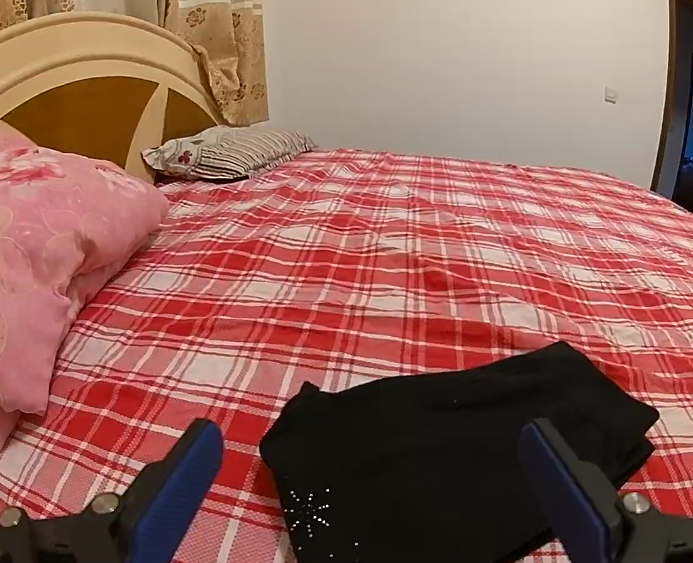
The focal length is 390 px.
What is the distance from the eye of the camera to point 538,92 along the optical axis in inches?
73.98

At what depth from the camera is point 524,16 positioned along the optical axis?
5.500 feet

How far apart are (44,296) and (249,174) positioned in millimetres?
769

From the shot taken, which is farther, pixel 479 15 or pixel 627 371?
pixel 479 15

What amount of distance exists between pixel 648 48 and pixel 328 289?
2686 millimetres

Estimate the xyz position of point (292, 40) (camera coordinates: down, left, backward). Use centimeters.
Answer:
(-141.8, 33.0, -192.5)

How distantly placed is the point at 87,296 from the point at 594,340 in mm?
665

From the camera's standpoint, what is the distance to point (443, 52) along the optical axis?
1.863 metres

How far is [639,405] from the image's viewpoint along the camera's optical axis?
0.245 m

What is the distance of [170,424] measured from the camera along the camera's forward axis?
0.293 metres

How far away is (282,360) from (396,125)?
6.630 ft

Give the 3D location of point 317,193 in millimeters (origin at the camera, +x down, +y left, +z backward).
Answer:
(-204, 67, -870)

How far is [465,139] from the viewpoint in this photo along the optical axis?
207.4 centimetres

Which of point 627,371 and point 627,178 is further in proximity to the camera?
point 627,178

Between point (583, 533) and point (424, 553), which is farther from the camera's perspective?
point (424, 553)

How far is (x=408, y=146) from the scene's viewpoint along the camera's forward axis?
214.4 cm

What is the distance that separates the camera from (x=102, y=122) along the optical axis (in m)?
0.805
